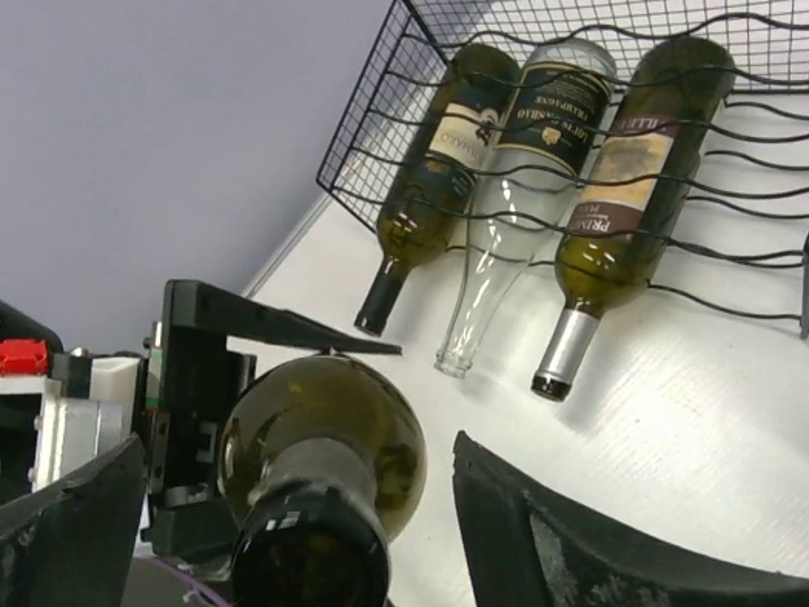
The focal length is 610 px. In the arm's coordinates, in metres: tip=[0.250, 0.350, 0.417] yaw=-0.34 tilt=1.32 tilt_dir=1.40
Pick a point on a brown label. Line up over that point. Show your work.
Brown label: pixel (635, 150)
Where the gripper would land: (300, 453)
Error right in the picture ≈ 0.089 m
Error up in the picture ≈ 0.282 m
Picture right, in the arm's axes = (cos(yaw), sin(yaw)) = (cos(-0.34), sin(-0.34)) = (0.943, -0.333)
Picture up, in the arm's axes = (-sin(yaw), cos(yaw)) = (0.333, 0.943)
Move = error right × picture right + error up × picture up = 0.089 × (0.943, -0.333) + 0.282 × (0.333, 0.943) = (0.178, 0.236) m
Goal = tip + move = (0.250, 0.350) + (0.178, 0.236) = (0.428, 0.586) m
Length of the move = √(0.178² + 0.236²) = 0.296 m
Lined up before the move (within 0.02 m)? 0.296 ≥ 0.02, so no
